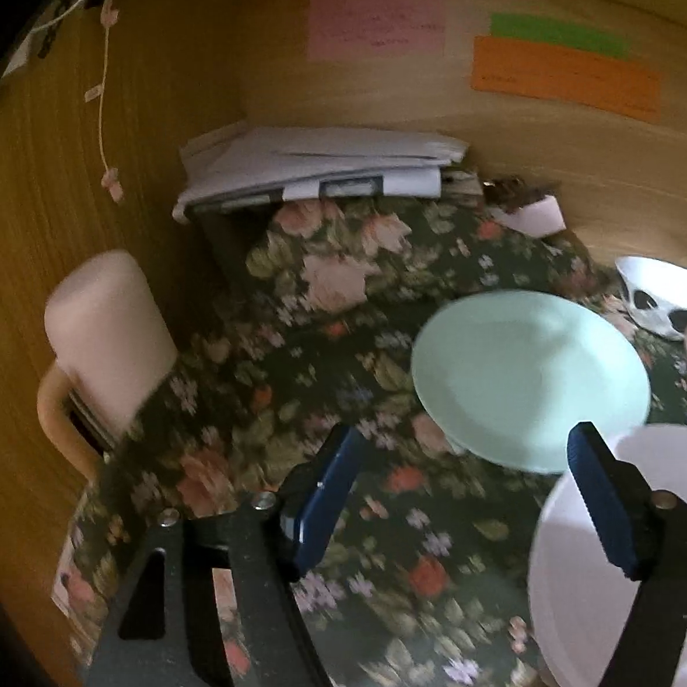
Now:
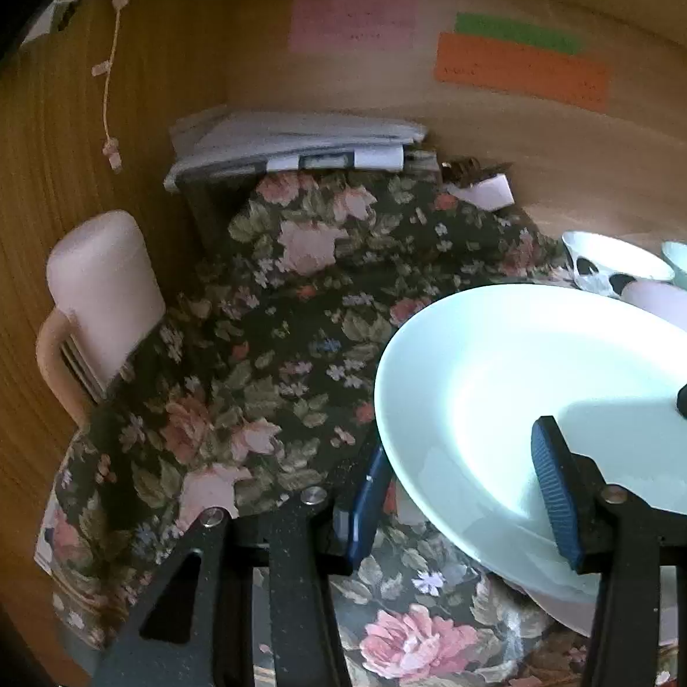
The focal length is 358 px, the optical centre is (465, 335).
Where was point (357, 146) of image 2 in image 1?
[386, 169]
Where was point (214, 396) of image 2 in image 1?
[234, 447]
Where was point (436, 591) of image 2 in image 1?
[469, 679]
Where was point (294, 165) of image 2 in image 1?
[314, 193]
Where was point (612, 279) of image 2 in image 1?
[672, 314]
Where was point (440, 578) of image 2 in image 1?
[473, 667]
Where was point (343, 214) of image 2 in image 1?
[374, 247]
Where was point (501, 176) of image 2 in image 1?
[551, 198]
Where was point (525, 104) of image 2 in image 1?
[573, 115]
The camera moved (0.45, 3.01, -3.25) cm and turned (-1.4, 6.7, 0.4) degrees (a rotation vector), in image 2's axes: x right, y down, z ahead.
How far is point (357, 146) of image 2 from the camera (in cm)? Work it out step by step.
In image 1: (386, 169)
Lens distortion: too large to triangulate
Depth ≈ 24.4 cm
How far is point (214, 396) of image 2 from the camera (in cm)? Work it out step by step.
In image 1: (234, 447)
Lens distortion: too large to triangulate
Depth ≈ 21.6 cm
